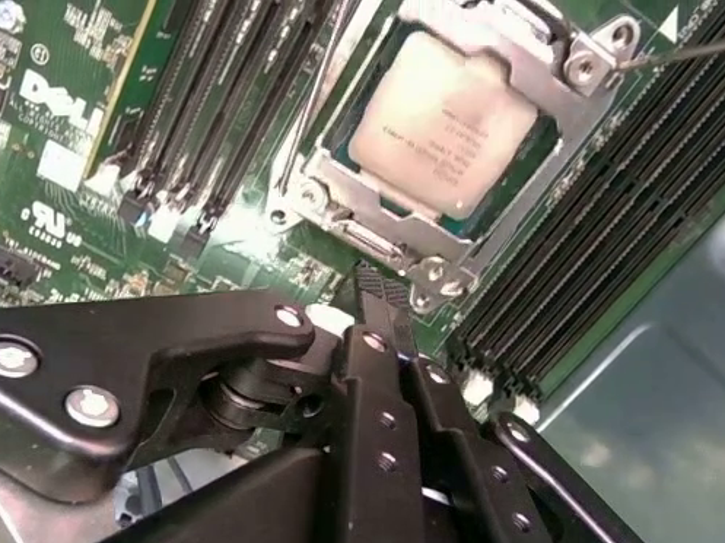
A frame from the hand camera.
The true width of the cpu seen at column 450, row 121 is 0.043 m.
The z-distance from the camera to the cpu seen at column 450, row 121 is 0.162 m.
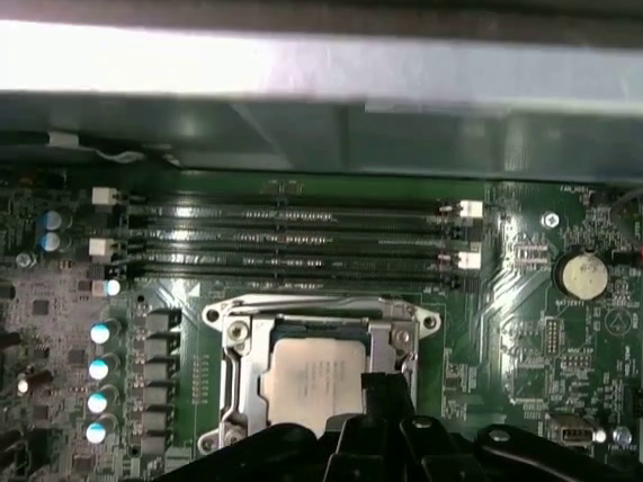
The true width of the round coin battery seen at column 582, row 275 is 0.023 m.
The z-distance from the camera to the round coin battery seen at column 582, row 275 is 0.192 m.
